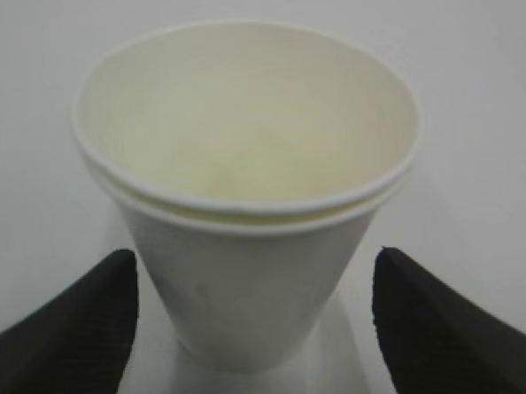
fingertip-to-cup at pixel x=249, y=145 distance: 0.046 meters
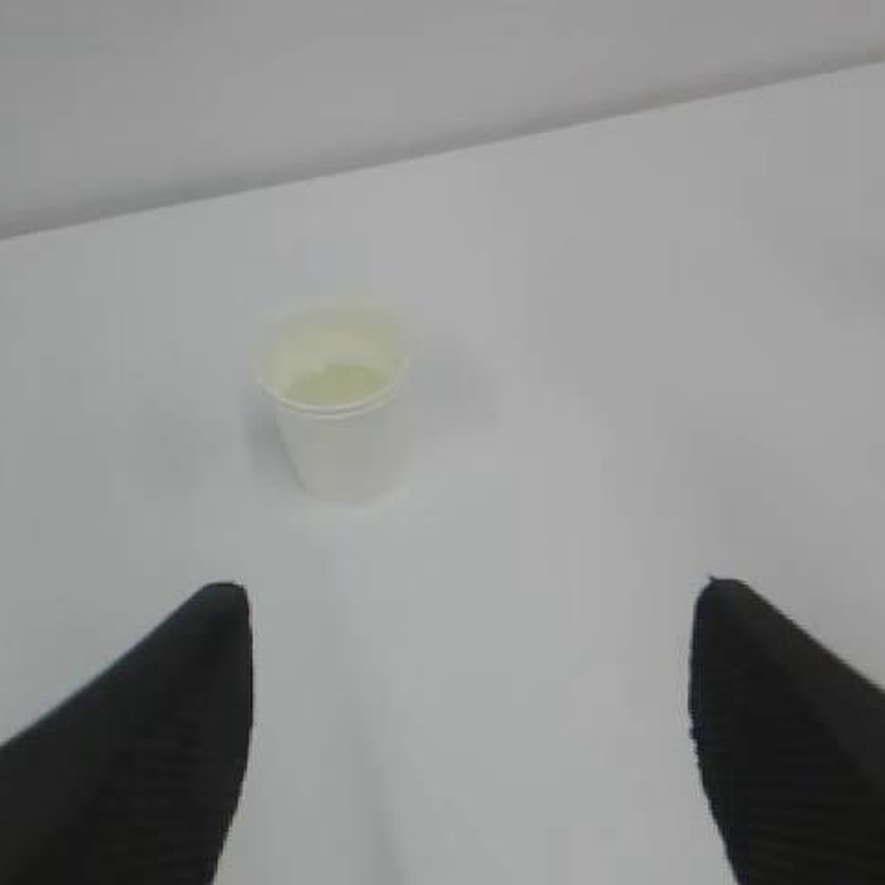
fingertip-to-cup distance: 0.360 meters
